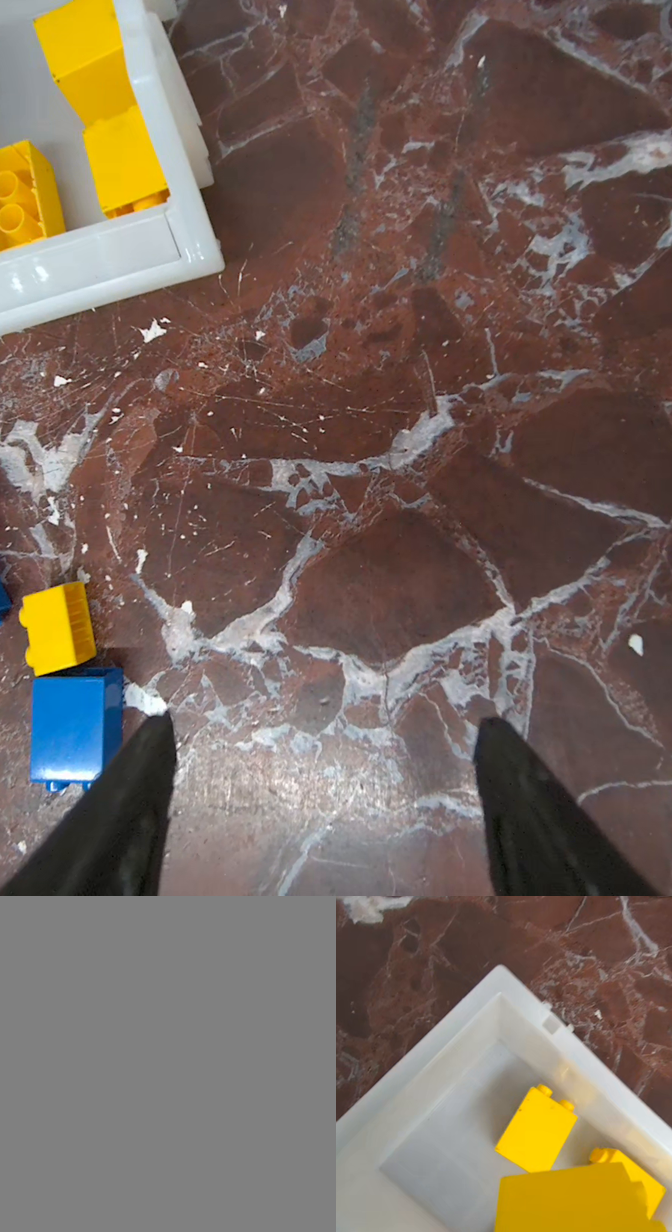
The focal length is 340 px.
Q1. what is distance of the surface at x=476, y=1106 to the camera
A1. It's about 22cm away.

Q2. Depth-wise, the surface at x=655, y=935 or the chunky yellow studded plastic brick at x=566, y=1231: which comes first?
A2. Looks like the chunky yellow studded plastic brick at x=566, y=1231.

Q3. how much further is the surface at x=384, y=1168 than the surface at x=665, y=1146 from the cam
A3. by 7cm

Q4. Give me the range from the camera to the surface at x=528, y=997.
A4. About 16cm.

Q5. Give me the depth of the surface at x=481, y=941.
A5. 24cm or so.

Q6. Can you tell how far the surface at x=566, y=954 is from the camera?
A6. The surface at x=566, y=954 sits about 24cm away.

